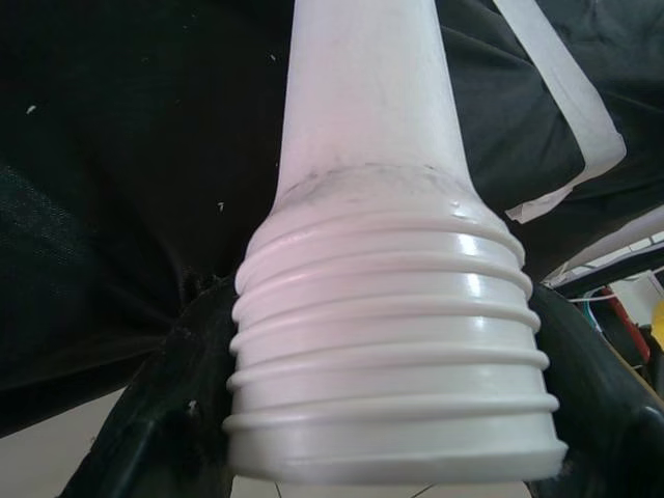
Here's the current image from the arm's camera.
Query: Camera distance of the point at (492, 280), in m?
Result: Approximately 0.064 metres.
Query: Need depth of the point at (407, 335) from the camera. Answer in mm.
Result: Approximately 56 millimetres.
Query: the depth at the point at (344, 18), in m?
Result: Approximately 0.090 metres.
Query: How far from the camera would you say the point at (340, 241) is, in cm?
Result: Approximately 6.0 centimetres.
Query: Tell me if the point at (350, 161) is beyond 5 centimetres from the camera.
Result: Yes.
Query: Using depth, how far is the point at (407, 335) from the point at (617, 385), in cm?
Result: Approximately 3.3 centimetres.
